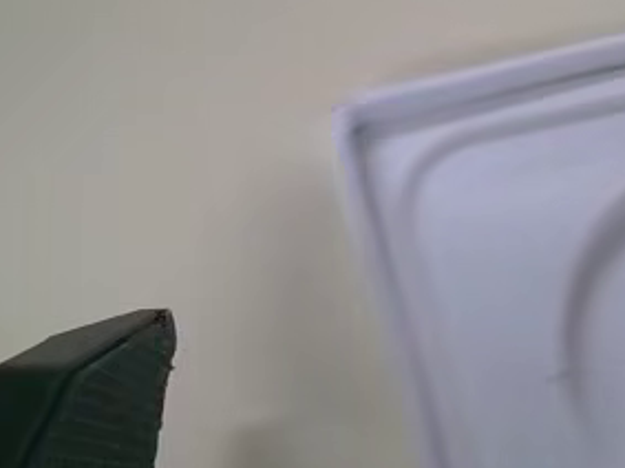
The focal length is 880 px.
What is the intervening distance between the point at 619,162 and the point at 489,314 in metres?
0.029

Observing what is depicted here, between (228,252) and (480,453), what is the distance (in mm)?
44

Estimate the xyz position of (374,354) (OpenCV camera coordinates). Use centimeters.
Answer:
(0.8, 1.6, 11.6)

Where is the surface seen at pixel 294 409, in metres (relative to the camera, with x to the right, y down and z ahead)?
(-0.002, 0.023, 0.115)

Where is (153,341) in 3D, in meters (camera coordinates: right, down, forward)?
(-0.017, 0.012, 0.095)

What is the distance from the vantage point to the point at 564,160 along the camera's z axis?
0.123m

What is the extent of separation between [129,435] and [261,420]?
0.031m

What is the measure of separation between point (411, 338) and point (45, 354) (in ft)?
0.169

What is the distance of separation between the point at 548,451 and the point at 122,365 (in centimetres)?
5.6

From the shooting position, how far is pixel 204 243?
125 mm

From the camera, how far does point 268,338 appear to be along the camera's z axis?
0.119 meters

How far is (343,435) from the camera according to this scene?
0.371 feet

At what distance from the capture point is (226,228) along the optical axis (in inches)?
4.95

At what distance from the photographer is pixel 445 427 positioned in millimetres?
112

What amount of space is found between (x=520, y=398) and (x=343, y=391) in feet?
0.076

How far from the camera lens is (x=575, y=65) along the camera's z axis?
0.413ft

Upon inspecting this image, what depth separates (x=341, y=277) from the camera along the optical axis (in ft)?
0.396

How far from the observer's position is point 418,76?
0.132 m
